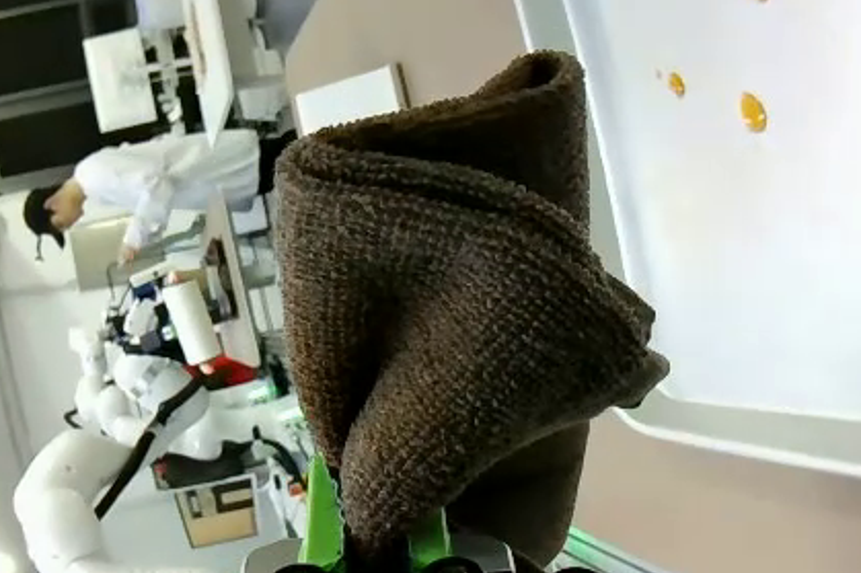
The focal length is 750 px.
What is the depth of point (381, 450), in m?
0.122
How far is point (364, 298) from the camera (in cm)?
12.4
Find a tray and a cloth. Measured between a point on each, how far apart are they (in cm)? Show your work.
Tray: at (814, 257), depth ≈ 29.1 cm
Cloth: at (463, 335), depth ≈ 11.7 cm
Difference across the image ≈ 19.2 cm
Depth difference = 29.1 − 11.7 = 17.4 cm
Straight-line distance = √(difference across the image² + depth difference²) = √(19.2² + 17.4²) = 25.9 cm
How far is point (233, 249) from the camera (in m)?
2.435
